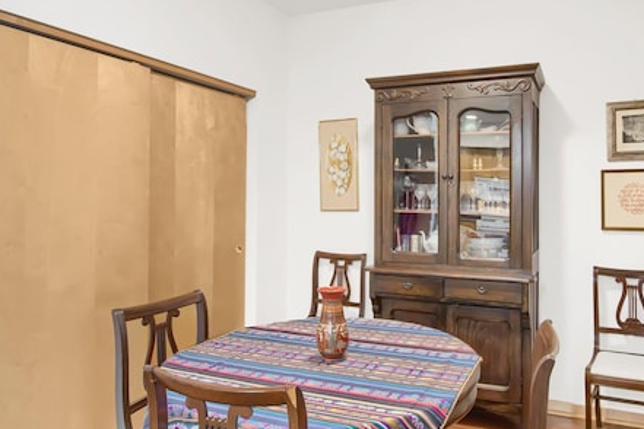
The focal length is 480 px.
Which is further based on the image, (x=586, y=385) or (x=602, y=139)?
(x=602, y=139)

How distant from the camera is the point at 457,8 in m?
3.21

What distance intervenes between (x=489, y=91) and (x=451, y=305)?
1.29 metres

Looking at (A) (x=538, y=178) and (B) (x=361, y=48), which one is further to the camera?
(B) (x=361, y=48)

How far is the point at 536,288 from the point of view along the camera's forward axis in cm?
286

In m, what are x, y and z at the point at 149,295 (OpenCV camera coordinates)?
(-0.95, 0.45, 2.83)

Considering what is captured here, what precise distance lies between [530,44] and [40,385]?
330 cm

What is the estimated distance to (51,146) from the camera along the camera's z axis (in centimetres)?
235

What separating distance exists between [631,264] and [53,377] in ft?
10.4

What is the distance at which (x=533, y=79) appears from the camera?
2.62 m

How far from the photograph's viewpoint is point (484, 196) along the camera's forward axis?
9.25 feet

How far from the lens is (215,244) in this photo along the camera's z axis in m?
3.30

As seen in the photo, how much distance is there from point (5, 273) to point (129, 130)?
890mm

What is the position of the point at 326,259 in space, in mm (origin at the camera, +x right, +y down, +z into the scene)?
(45, 332, 3601)

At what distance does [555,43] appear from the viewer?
289cm

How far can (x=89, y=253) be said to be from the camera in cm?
251

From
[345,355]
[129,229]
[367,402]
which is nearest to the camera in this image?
[367,402]

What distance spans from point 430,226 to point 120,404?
6.31 feet

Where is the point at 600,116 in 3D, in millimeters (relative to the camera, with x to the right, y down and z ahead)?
(1748, -616, 2780)

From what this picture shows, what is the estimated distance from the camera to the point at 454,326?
2.78 m

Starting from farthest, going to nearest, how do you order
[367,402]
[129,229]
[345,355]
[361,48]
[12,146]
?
[361,48] > [129,229] > [12,146] > [345,355] > [367,402]

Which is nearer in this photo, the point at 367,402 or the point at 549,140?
the point at 367,402

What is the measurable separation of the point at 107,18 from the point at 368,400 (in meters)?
2.24
